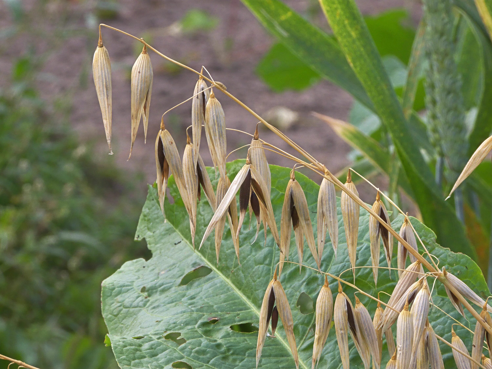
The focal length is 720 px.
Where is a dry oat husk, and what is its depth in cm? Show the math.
Position in the image: (103, 86)
Endpoints: (99, 34), (110, 153)
Apparent span = √((110 − 99)² + (153 − 34)²) = 120 px
Physical span ≈ 2.6 cm
Depth = focal length × physical span / apparent span = 720 × 2.6 / 120 = 15.6 cm
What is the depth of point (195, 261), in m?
0.20
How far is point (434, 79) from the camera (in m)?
0.22
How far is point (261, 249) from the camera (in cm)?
19.6
